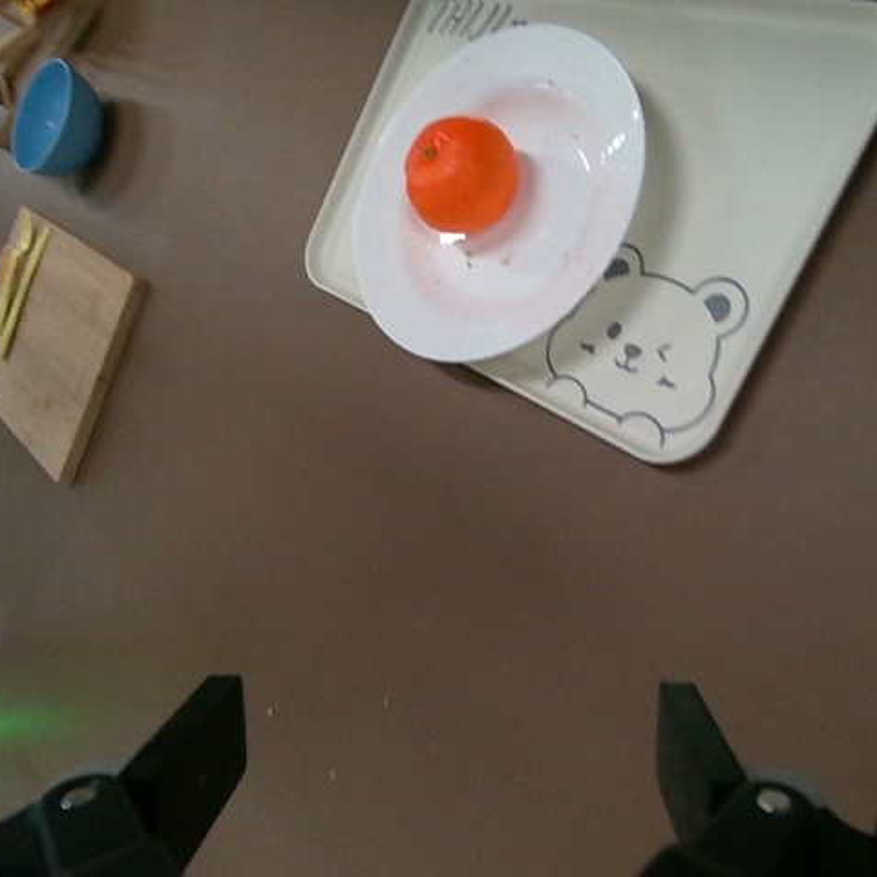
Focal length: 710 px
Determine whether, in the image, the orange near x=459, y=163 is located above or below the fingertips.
The orange near x=459, y=163 appears above the fingertips in the image.
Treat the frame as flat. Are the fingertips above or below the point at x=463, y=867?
In the frame, the fingertips are above the point at x=463, y=867.
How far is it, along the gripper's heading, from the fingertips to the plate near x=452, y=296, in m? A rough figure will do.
Something like 0.35 m.
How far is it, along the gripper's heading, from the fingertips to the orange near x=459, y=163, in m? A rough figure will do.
Something like 0.30 m.
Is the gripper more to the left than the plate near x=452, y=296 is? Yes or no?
No
